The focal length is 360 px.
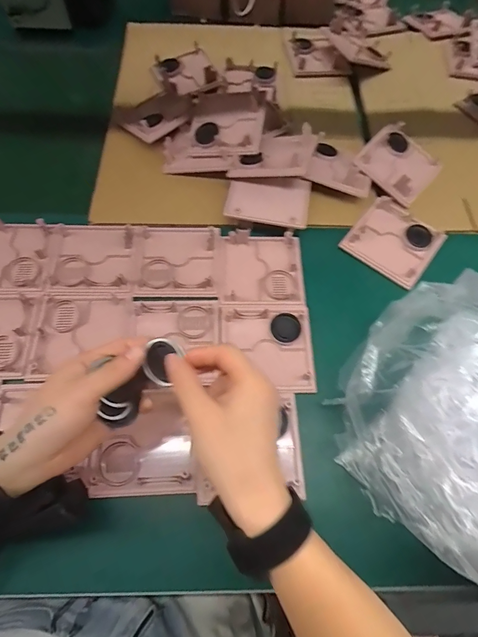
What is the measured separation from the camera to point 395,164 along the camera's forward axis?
21.28 inches

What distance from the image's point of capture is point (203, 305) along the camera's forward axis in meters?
0.45

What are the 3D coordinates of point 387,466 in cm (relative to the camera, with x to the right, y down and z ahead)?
(15.2, 15.2, 37.1)

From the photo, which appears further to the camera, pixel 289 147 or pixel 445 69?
pixel 445 69

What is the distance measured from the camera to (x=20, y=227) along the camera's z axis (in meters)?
0.49

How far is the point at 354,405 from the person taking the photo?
37.2cm

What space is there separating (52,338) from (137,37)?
57.9cm

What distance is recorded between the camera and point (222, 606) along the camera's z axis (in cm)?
44.1

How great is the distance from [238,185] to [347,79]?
0.34m

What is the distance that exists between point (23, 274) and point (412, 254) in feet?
1.68

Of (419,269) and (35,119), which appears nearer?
(419,269)

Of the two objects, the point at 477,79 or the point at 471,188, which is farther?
the point at 477,79

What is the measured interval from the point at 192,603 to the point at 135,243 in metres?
0.45

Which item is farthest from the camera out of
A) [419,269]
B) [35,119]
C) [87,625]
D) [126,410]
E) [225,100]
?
[35,119]

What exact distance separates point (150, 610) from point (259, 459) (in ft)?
0.97

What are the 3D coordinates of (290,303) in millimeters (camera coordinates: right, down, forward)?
(64, -19, 451)

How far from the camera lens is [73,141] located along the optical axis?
688 millimetres

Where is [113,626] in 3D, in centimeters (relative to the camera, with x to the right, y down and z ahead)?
(-12.6, 31.0, 36.3)

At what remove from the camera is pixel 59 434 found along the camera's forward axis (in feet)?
0.85

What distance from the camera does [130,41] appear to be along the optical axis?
643mm

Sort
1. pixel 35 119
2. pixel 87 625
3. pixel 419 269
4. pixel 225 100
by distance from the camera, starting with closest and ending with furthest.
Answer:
pixel 87 625 → pixel 419 269 → pixel 225 100 → pixel 35 119

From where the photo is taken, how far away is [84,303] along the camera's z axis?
17.64 inches

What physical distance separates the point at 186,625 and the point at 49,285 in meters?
0.44
